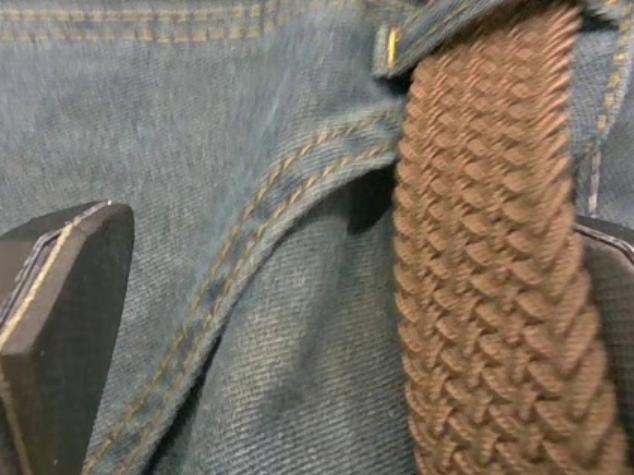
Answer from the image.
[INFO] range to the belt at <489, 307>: 9.2cm
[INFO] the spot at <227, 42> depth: 13.3cm
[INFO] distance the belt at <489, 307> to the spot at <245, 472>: 4.4cm
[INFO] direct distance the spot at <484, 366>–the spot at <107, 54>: 10.8cm
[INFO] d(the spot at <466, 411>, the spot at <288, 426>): 2.7cm
